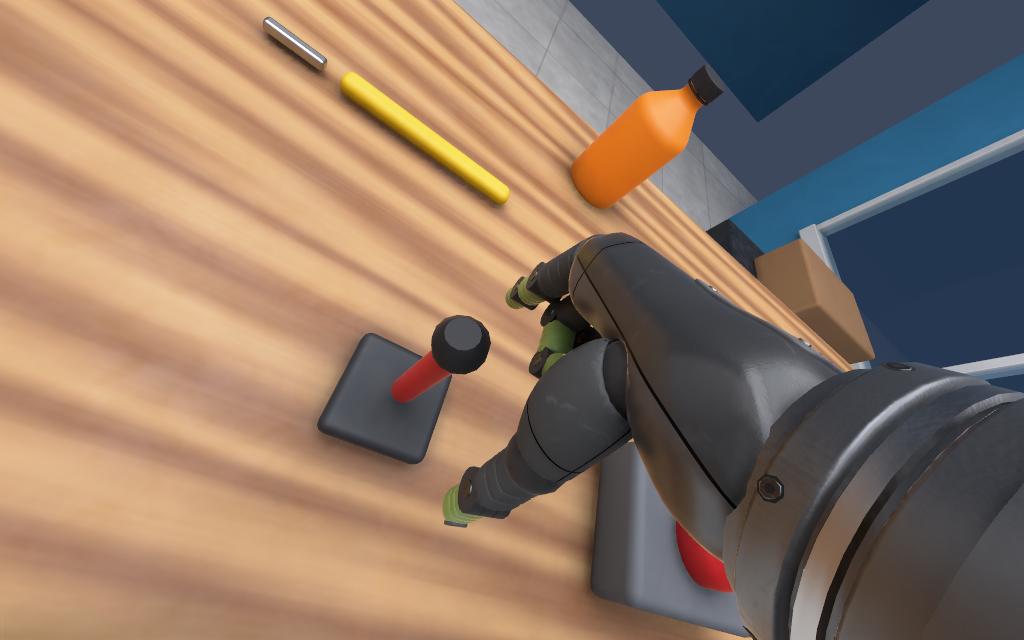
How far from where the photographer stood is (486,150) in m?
0.419

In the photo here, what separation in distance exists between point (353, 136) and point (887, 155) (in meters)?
3.470

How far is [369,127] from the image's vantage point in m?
0.337

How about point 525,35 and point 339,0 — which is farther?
point 525,35

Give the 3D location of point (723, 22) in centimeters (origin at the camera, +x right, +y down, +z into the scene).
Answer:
(270.8, -380.8, 477.8)

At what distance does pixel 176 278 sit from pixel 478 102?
360mm

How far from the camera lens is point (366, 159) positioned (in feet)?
1.059

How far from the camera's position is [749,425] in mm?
66

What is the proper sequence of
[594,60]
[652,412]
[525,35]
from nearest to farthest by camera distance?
[652,412]
[525,35]
[594,60]

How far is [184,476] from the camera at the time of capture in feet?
0.623

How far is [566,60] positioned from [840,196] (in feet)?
6.943

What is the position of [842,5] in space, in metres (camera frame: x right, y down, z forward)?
(3.912, -3.723, 4.417)

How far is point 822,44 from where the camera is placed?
4739 millimetres

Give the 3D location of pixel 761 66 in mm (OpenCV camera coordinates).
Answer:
(3382, -3436, 5059)

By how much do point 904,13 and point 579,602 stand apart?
23.550 feet

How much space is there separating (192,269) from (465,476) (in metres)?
0.210

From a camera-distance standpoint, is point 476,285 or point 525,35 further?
point 525,35

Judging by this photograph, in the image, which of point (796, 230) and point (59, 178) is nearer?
point (59, 178)

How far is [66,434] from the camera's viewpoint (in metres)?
0.173

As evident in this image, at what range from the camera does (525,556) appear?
0.907 ft

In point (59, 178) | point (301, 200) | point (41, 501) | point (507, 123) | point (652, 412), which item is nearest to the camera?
point (652, 412)

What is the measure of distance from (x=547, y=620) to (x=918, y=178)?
322.4cm

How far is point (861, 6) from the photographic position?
4389 millimetres
